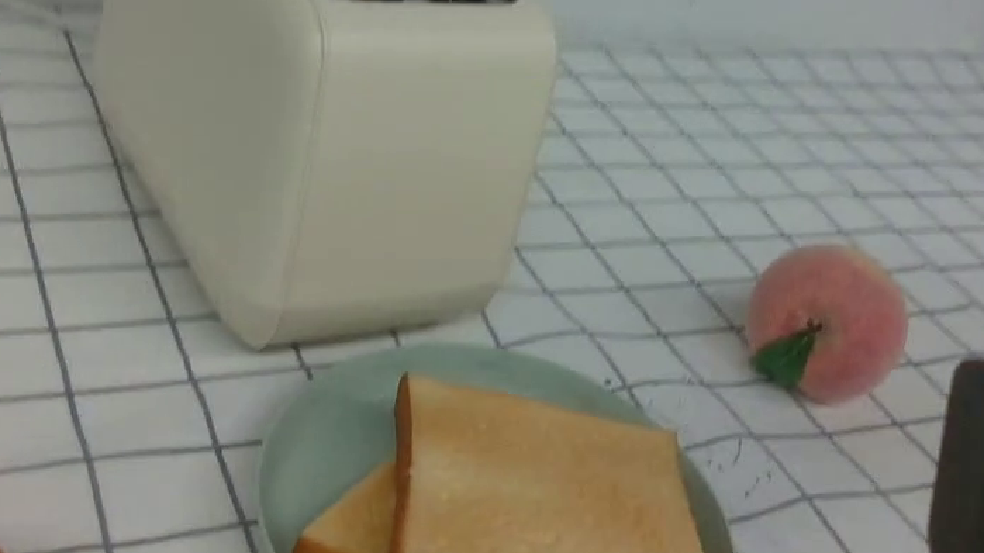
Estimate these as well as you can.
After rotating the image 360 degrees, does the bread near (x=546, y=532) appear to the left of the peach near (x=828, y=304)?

yes

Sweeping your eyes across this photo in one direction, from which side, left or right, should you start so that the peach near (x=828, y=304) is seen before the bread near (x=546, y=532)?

right

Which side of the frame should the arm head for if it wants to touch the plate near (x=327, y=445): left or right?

left

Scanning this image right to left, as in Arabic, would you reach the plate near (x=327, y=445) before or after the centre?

after

